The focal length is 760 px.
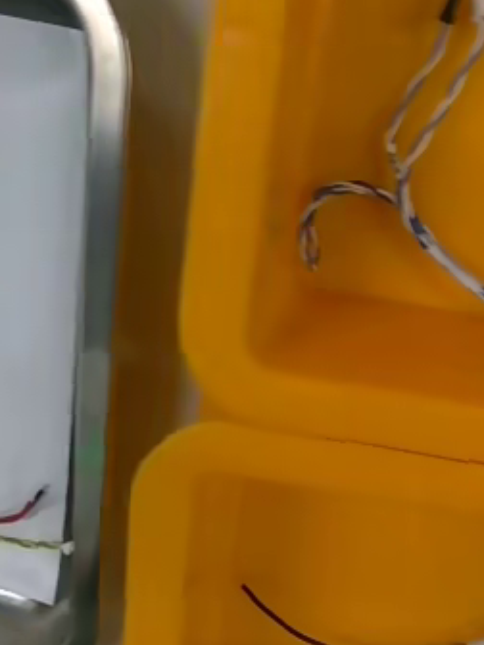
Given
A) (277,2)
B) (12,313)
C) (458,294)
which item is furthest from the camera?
(12,313)

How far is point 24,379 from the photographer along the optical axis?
275mm

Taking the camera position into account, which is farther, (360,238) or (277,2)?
(360,238)

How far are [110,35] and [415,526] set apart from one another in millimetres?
187

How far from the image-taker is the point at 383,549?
0.887 feet

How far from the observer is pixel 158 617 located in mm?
217

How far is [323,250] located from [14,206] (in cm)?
10.2

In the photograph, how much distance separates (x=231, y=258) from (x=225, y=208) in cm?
1.2

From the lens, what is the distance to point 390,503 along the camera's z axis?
0.265 metres

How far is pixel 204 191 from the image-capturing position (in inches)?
6.96

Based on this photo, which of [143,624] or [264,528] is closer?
[143,624]

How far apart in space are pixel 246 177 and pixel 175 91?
0.078m

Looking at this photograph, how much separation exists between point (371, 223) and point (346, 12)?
6.2 cm

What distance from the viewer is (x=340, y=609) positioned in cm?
28.1

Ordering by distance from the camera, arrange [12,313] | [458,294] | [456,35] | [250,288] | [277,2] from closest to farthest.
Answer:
[277,2], [250,288], [456,35], [458,294], [12,313]

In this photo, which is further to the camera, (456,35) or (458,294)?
(458,294)

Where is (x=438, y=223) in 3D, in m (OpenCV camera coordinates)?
(0.061, -0.030, 0.232)

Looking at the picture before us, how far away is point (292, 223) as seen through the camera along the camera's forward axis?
0.227 m

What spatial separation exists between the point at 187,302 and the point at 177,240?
7.2 cm

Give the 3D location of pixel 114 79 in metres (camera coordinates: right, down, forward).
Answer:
(-0.034, -0.064, 0.207)

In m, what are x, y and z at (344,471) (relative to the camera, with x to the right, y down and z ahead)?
(0.026, 0.038, 0.192)

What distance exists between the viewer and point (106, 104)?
0.209 m

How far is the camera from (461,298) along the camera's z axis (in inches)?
9.37
